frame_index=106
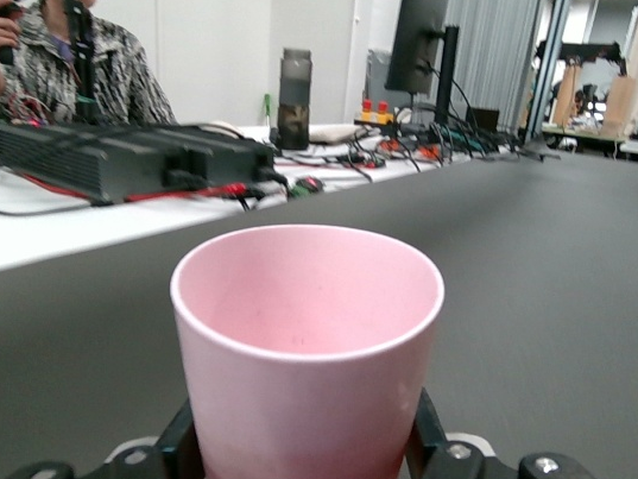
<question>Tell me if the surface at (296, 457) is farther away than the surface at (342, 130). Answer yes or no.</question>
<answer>No</answer>
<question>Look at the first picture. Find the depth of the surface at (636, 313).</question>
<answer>0.3 m</answer>
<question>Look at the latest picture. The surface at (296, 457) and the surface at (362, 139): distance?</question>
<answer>1.3 m</answer>
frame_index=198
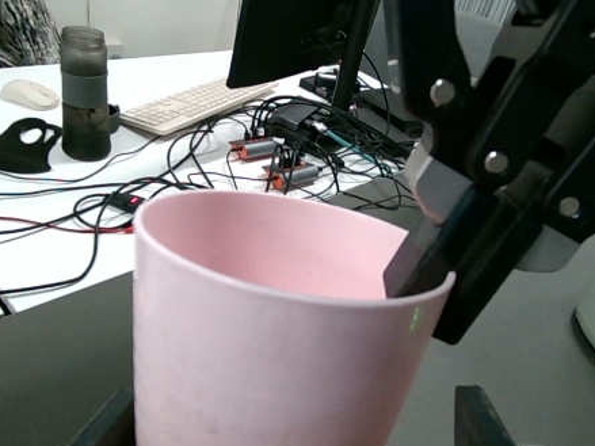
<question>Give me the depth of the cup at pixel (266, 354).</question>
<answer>0.1 m</answer>
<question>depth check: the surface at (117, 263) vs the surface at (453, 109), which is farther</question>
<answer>The surface at (117, 263)</answer>
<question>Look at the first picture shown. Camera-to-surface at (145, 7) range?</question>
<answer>2.2 m</answer>
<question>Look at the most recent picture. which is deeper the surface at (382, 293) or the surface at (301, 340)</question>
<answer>The surface at (382, 293)</answer>
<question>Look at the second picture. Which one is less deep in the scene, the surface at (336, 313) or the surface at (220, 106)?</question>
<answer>The surface at (336, 313)</answer>
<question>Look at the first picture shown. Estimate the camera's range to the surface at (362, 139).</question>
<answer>1.3 m</answer>
